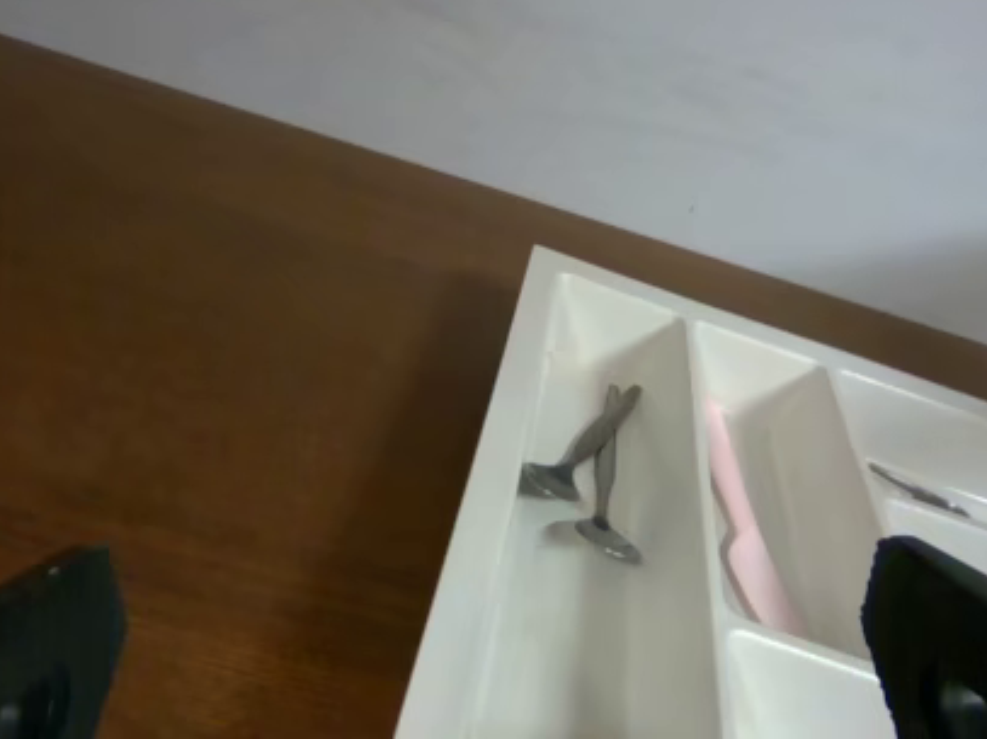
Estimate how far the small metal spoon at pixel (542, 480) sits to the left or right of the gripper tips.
1.9cm to the right.
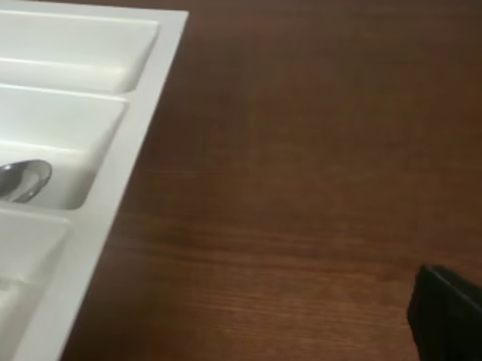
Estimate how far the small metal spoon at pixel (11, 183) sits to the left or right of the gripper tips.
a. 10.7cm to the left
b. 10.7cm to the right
a
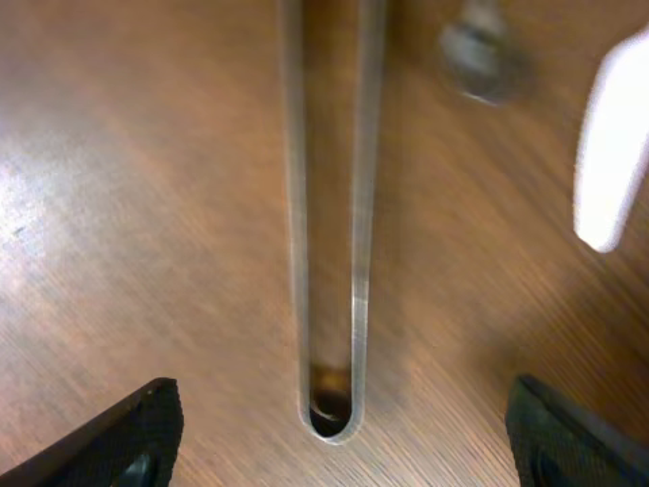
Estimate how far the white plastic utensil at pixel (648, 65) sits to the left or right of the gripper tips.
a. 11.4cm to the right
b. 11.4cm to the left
a
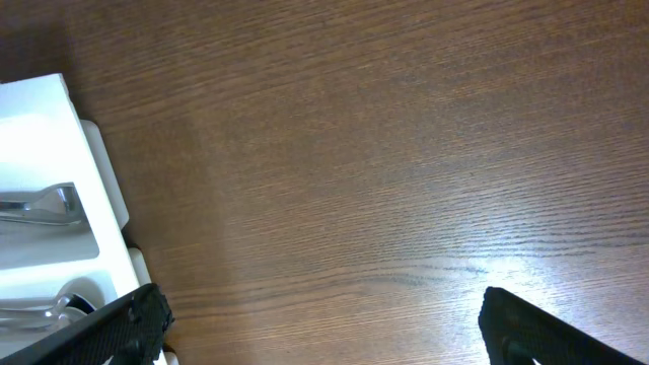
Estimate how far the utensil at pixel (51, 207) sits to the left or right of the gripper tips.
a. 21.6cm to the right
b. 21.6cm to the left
b
